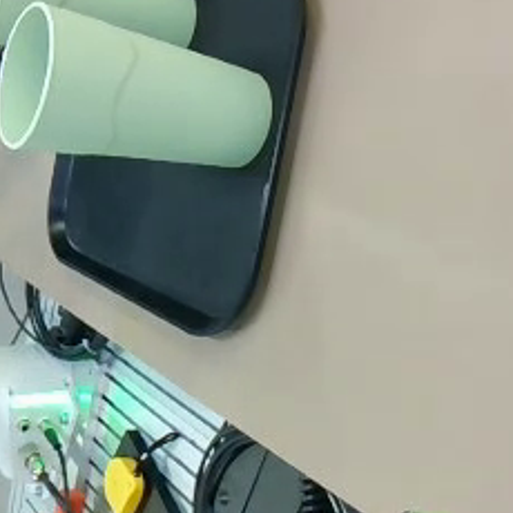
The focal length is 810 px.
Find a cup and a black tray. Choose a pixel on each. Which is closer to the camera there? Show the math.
Cup: pixel (90, 85), depth ≈ 43.1 cm
Black tray: pixel (163, 233), depth ≈ 61.9 cm
Depths: 43.1 < 61.9
Closer: cup
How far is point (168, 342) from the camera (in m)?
0.601
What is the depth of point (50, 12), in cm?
42.6
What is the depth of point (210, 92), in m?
0.480
